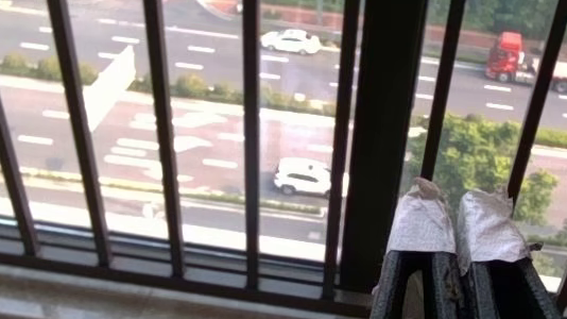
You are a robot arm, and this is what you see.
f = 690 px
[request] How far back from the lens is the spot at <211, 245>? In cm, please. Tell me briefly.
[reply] 125.3 centimetres from the camera.
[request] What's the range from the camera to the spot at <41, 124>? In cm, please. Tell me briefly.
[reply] That's 115.8 centimetres.
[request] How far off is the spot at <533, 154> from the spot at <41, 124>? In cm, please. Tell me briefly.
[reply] It comes to 75.9 centimetres.
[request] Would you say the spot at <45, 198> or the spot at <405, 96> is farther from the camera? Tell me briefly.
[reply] The spot at <45, 198>, by depth.
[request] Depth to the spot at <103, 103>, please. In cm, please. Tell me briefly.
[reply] 110.9 centimetres.
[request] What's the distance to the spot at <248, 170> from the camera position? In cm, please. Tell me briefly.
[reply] It's roughly 112.0 centimetres from the lens.
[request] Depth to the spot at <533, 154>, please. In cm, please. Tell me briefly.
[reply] Roughly 100.1 centimetres.
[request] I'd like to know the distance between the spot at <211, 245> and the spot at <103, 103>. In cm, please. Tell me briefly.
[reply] About 30.8 centimetres.
